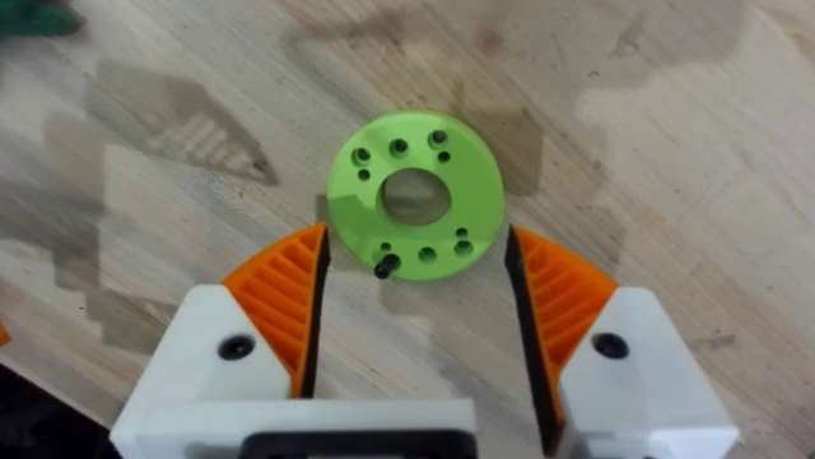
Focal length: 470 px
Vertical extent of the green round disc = 2 cm
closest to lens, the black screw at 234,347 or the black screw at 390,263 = the black screw at 234,347
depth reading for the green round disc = 23 cm
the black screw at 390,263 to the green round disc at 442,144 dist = 7 cm
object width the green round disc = 9 cm
